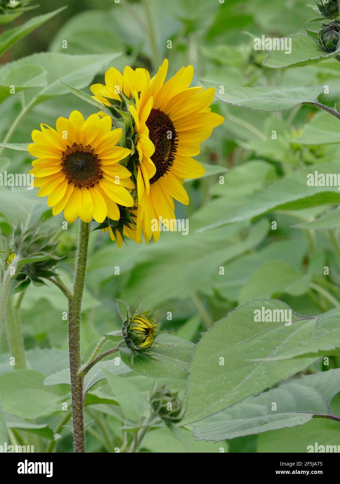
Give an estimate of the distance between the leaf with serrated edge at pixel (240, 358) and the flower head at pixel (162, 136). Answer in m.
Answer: ~0.214 m
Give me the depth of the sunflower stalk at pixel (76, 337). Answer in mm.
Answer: ~809 mm
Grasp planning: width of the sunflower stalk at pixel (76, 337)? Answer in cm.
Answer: ~1.1 cm
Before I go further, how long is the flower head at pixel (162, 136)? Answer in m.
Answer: ~0.163 m
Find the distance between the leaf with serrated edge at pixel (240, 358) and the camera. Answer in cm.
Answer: ~78.2 cm
